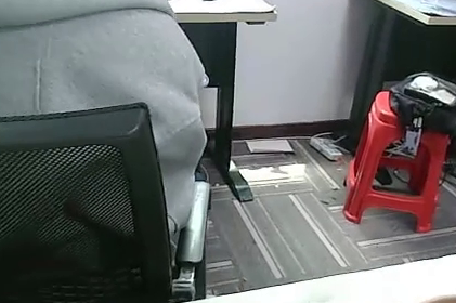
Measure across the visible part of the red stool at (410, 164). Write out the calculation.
Real span ≈ 32.7 cm
Edge pixels: (357, 154), (441, 171)
Span in the image = √((441 - 357)² + (171 - 154)²) = 86 px
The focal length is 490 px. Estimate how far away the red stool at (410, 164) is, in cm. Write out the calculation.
Depth = focal length × real span / span in the image = 490 × 32.7 / 86 = 186.3 cm
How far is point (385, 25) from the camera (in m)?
2.355
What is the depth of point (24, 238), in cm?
48.8
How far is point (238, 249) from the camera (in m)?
1.756
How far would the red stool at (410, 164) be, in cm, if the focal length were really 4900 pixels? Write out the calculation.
Depth = focal length × real span / span in the image = 4900 × 32.7 / 86 = 1863.1 cm
